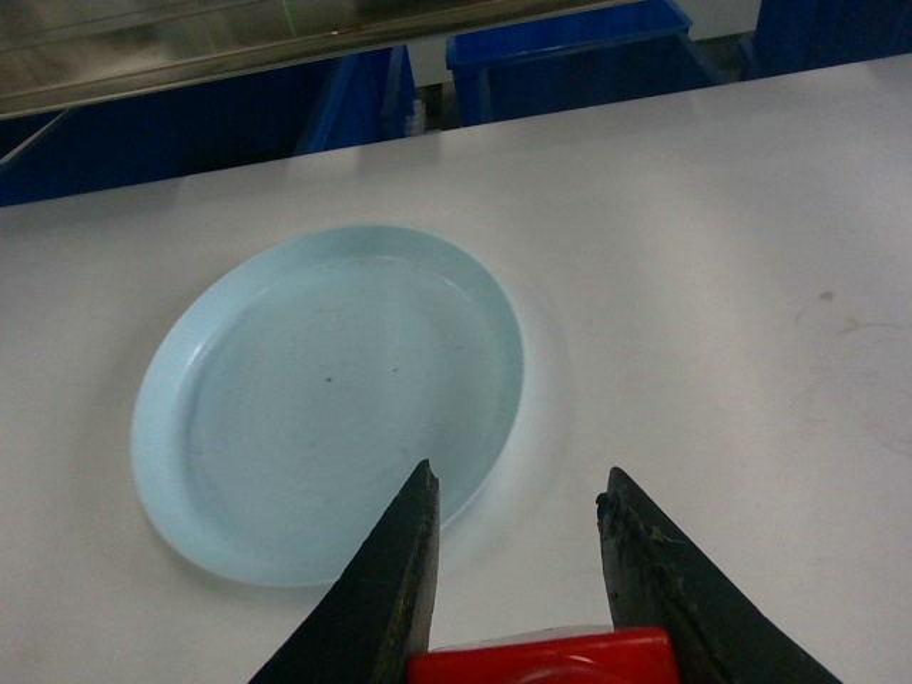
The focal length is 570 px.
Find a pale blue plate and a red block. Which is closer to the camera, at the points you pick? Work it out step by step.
Pale blue plate: pixel (329, 401), depth: about 27.6 cm
Red block: pixel (549, 660), depth: about 6.3 cm
Compare the depths: 6.3 < 27.6
Closer: red block
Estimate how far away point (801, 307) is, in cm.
27.0
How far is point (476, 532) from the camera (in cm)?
22.9
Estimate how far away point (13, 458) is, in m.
0.287
